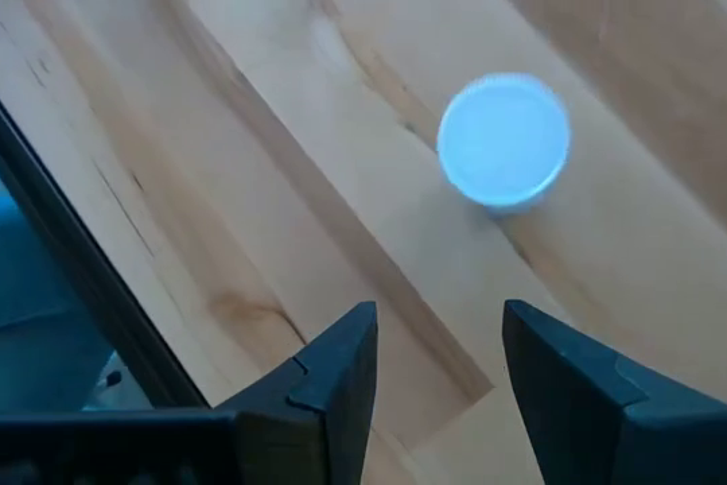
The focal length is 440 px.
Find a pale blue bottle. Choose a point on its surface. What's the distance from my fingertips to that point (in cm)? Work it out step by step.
Where the fingertips would meet: pixel (447, 317), depth ≈ 10.9 cm
Pale blue bottle: pixel (502, 139), depth ≈ 8.9 cm
Forward = object depth − fingertip depth = 8.9 − 10.9 = -2.0 cm
Right of the fingertips ≈ 0.9 cm
Down from the fingertips ≈ -4.0 cm
Distance = √(forward² + right² + down²) = √((-2.0)² + 0.9² + (-4.0)²) = 4.6 cm
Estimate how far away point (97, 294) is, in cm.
18.6
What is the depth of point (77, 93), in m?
0.190
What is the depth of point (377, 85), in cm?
15.8
